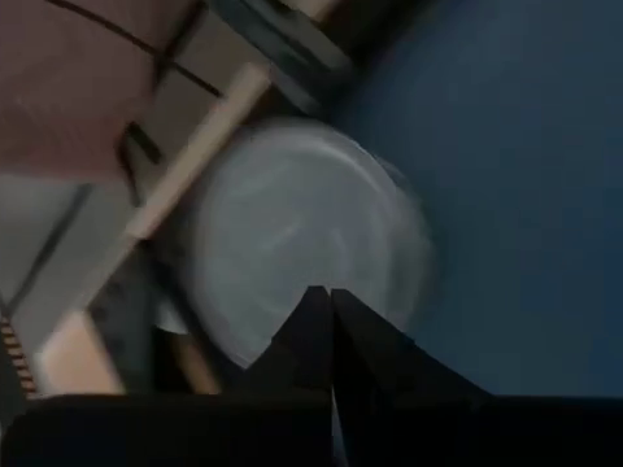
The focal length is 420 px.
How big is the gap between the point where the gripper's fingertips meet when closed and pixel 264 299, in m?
0.056

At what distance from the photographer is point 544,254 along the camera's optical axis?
14.2 centimetres

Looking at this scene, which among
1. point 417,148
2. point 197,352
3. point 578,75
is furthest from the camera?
point 197,352

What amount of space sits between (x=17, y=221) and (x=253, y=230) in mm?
2287

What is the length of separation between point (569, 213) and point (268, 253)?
0.337 ft

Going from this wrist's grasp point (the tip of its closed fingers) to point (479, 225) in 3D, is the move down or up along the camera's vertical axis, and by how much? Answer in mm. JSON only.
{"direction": "up", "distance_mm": 23}

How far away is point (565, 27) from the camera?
0.448ft

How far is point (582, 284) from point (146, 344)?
0.605 ft

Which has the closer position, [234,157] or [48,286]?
[234,157]

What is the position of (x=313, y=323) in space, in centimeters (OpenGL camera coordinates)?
(0.0, -1.8, -8.3)

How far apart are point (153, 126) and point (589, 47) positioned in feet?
4.776

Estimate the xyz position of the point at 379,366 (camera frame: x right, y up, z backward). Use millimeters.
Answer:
(11, -21, -67)

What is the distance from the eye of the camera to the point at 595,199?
0.134 meters

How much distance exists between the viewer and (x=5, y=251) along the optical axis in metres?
2.041

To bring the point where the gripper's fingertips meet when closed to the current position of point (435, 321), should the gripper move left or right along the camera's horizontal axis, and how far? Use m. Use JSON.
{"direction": "right", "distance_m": 0.041}

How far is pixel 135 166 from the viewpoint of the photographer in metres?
1.425

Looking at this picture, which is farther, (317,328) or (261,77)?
(261,77)

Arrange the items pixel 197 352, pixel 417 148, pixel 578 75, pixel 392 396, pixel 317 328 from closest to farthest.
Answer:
pixel 392 396 < pixel 317 328 < pixel 578 75 < pixel 417 148 < pixel 197 352

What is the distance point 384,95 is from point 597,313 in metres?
0.106

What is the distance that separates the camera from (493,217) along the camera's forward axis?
0.490 ft

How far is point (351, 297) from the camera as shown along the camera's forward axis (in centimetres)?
10.0

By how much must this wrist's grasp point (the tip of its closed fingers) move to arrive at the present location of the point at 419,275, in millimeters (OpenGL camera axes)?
(33, 5, -44)

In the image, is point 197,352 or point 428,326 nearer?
point 428,326

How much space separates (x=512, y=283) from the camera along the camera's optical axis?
5.79 inches

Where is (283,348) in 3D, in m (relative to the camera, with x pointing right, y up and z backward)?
(-0.005, -0.020, -0.072)

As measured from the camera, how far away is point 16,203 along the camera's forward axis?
196.4cm

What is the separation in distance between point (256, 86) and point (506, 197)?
0.103 metres
